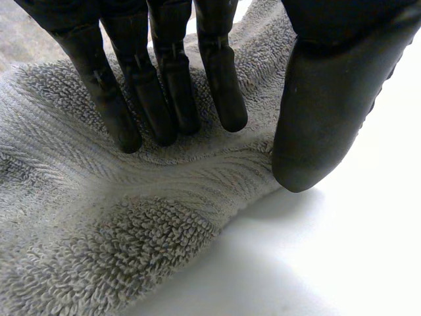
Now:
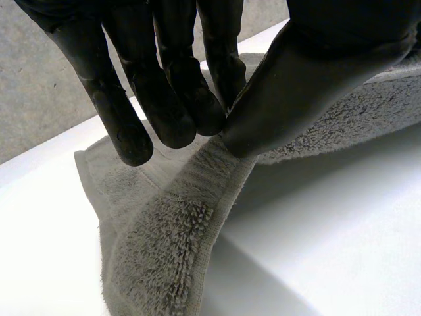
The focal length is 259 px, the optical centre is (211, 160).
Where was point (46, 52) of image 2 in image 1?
out of view
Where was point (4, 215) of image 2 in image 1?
out of view
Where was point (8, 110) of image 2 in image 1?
out of view
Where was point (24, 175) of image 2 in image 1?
out of view
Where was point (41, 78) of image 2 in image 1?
out of view
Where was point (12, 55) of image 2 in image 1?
out of view
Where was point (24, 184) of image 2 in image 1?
out of view
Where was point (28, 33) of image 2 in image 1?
out of view
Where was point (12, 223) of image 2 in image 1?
out of view
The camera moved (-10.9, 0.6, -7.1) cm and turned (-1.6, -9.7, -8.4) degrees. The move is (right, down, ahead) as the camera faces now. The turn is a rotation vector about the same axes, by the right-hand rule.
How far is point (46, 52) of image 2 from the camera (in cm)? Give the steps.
In image 1: out of view, so can't triangulate
Estimated depth ≈ 55.2 cm
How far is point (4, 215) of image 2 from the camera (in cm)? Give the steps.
In image 1: out of view, so can't triangulate
Estimated depth ≈ 37.5 cm
